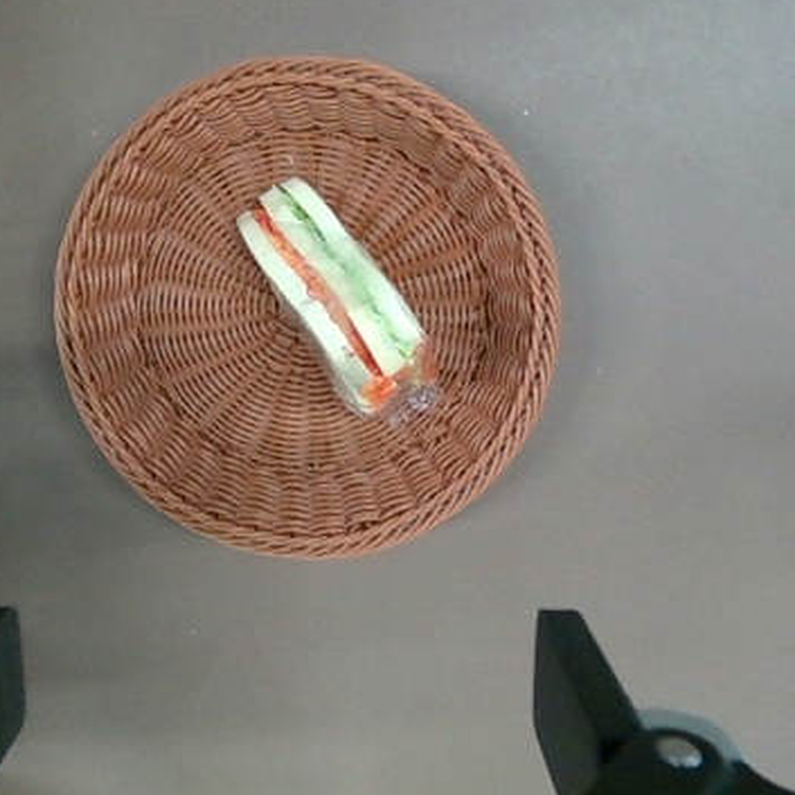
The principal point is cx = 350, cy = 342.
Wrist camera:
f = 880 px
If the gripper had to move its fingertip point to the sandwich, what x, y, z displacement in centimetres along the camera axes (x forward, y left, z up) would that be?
(30.4, -2.4, 5.2)
